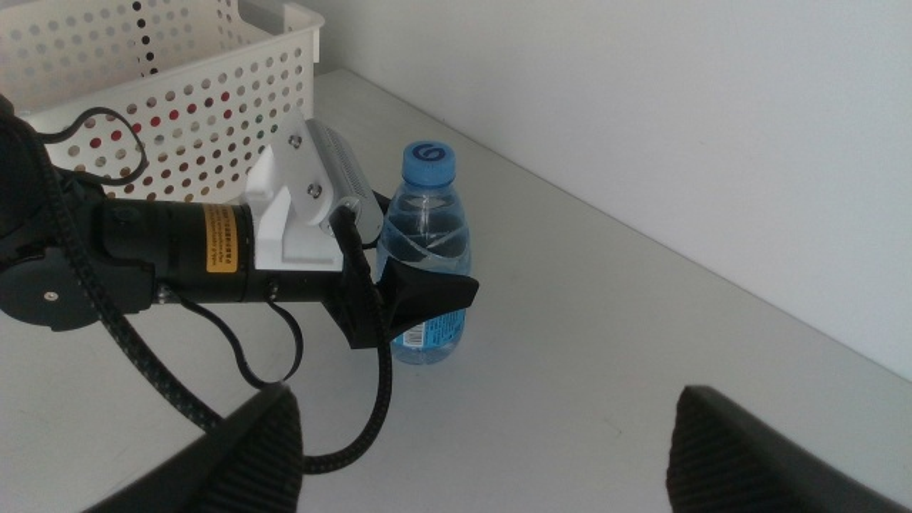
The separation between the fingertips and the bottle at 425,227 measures 28.4 centimeters.
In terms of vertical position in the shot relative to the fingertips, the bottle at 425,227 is further up.
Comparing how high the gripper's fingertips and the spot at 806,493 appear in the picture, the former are higher.
